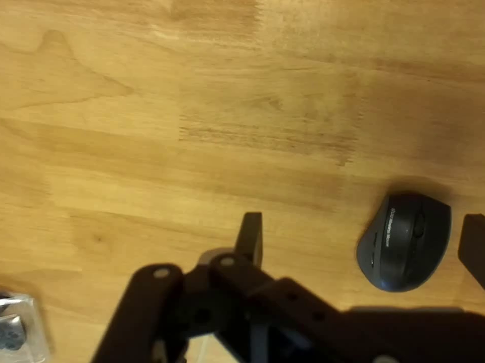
[request] The mouse at pixel <399, 247> — how wide is it in reality?
a: 0.7 inches b: 1.1 inches c: 1.7 inches d: 2.6 inches
[reply] d
[request] Estimate how far from the lens the mouse at pixel <399, 247> is.
a: 1.8 inches b: 11.7 inches c: 6.3 inches d: 3.4 inches
[reply] b
